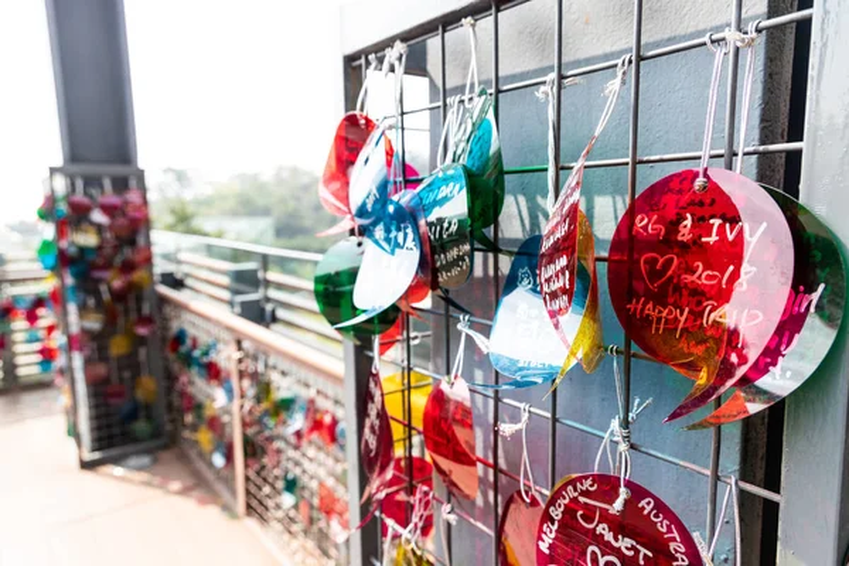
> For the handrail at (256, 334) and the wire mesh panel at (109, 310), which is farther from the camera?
The wire mesh panel
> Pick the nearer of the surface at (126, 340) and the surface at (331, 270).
The surface at (331, 270)
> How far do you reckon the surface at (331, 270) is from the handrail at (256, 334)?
About 1.41 m
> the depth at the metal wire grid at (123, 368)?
About 3.84 m
